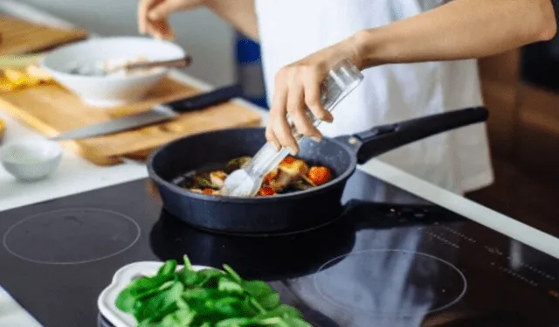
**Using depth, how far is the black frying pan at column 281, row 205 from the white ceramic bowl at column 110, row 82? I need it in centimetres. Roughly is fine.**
Approximately 53 cm

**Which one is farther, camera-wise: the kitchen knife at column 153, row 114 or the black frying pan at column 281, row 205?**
The kitchen knife

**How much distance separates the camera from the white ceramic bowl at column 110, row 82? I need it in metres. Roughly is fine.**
Approximately 2.09 m

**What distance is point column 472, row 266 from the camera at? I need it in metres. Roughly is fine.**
Approximately 1.61 m

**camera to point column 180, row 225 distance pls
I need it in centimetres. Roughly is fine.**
Approximately 173 cm

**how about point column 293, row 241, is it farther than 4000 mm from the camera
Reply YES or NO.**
NO

